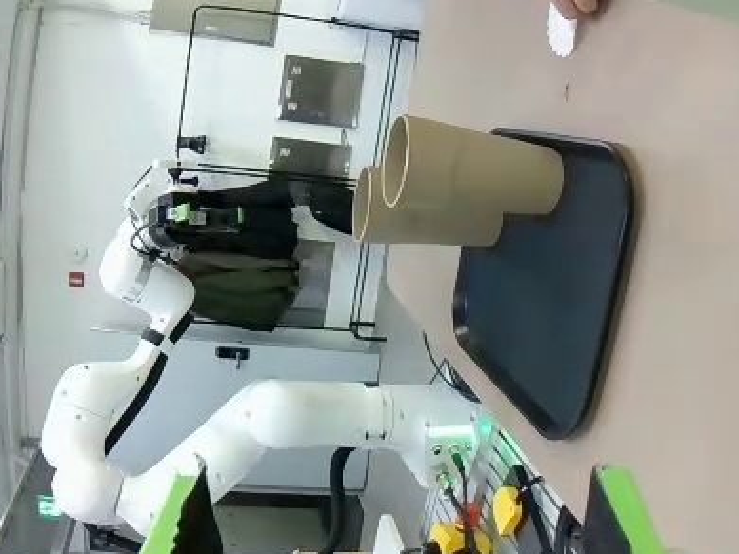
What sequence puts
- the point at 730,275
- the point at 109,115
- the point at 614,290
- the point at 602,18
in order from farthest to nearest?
the point at 109,115
the point at 602,18
the point at 614,290
the point at 730,275

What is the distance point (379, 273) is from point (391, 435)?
11.594ft

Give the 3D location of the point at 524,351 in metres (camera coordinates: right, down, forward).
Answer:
(0.157, 0.075, 0.685)

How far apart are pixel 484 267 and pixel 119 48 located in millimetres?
3888

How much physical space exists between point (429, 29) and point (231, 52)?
3.311 metres

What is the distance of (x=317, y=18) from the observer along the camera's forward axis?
4168 mm

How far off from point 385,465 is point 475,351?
11.689ft

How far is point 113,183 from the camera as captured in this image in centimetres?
414.9

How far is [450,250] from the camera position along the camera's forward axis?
934mm

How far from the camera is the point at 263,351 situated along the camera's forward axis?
431.1cm

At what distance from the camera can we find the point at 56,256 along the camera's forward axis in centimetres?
417.3

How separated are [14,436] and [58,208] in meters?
1.563

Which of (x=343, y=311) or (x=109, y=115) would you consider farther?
(x=343, y=311)

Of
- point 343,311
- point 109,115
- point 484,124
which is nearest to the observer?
point 484,124

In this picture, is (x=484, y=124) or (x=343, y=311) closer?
(x=484, y=124)

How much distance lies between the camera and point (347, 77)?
4.288 meters

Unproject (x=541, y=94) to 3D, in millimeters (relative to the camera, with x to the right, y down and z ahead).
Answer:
(180, -192, 691)

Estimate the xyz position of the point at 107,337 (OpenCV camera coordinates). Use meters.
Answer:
(-1.730, 0.394, 4.327)

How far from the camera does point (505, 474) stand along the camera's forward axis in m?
1.008

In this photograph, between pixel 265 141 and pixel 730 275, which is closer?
pixel 730 275

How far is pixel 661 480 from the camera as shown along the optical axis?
0.447m

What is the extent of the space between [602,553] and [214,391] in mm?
4367

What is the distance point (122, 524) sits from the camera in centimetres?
104.3
